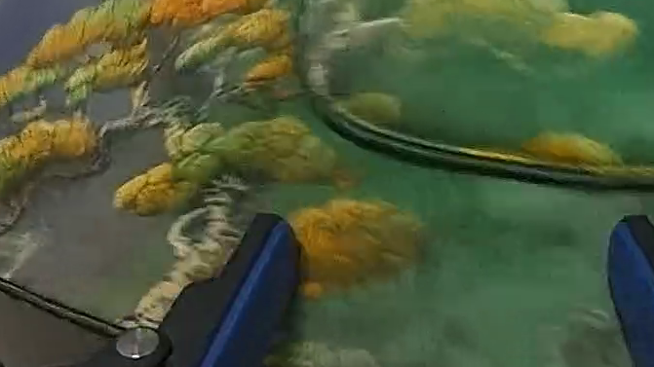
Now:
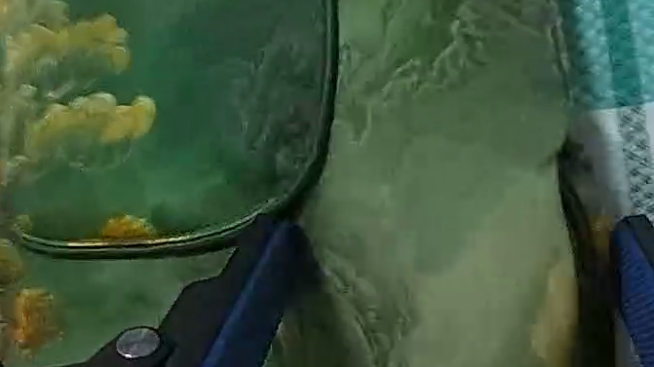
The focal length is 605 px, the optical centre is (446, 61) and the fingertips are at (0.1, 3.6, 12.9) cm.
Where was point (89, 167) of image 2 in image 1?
[525, 66]
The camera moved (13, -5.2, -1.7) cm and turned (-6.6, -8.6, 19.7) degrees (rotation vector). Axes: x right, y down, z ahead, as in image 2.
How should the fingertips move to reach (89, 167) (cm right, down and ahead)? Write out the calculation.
Match in image 1: (525, 66)
Lens distortion: too large to triangulate
Estimated depth ≈ 13.6 cm
Right of the camera ≈ -9.3 cm
Down from the camera ≈ 2.8 cm
From the fingertips = (right, down, depth) - fingertips = (-9.3, 2.8, 13.6) - (0.1, 3.6, 12.9) = (-9.4, -0.8, 0.7) cm
Between the fingers? no
